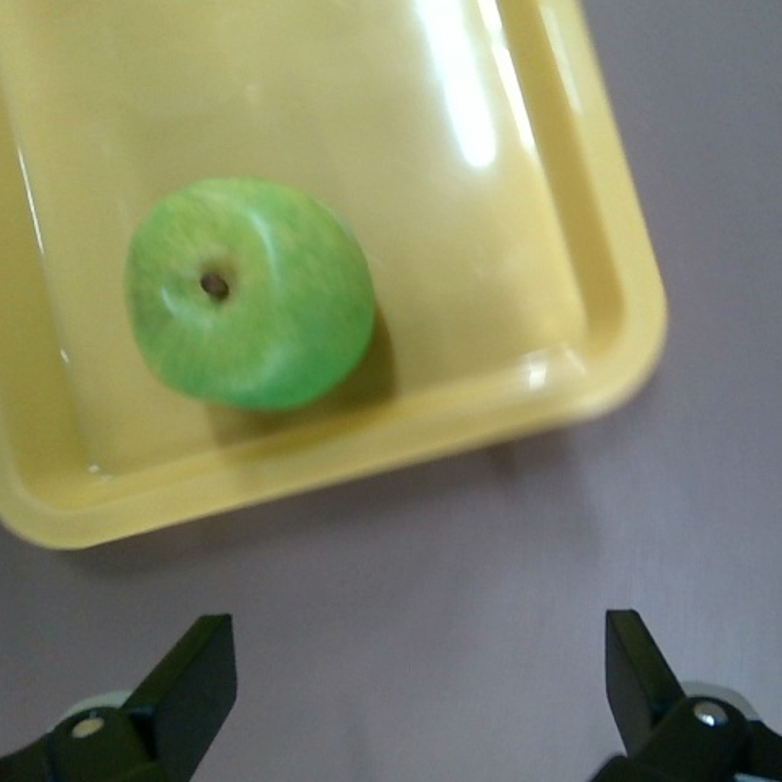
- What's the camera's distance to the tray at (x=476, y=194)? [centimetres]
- That's 25.4 cm.
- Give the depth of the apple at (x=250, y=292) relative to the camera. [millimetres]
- About 186 mm from the camera.
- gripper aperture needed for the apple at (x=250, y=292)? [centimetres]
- 7.8 cm or so.
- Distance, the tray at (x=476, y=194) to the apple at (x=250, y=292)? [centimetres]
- Just about 10.9 cm.
